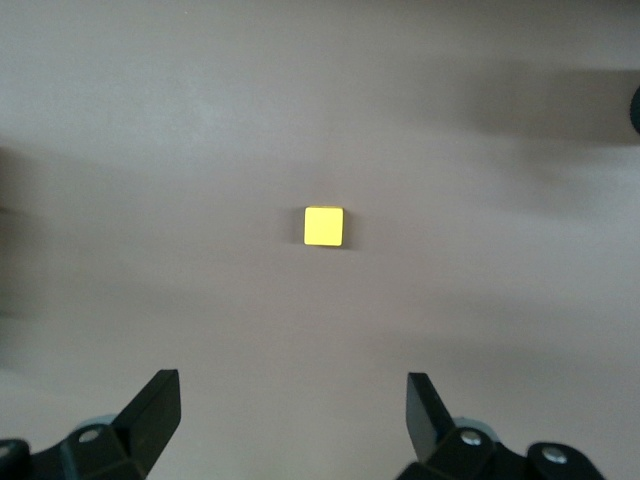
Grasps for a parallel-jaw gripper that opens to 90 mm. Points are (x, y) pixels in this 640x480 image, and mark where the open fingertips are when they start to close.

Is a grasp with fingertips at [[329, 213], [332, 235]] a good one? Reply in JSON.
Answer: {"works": false, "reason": "too_narrow"}

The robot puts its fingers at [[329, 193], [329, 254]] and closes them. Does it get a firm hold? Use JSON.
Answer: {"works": true}

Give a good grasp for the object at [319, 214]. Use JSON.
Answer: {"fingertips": [[300, 224], [350, 224]]}

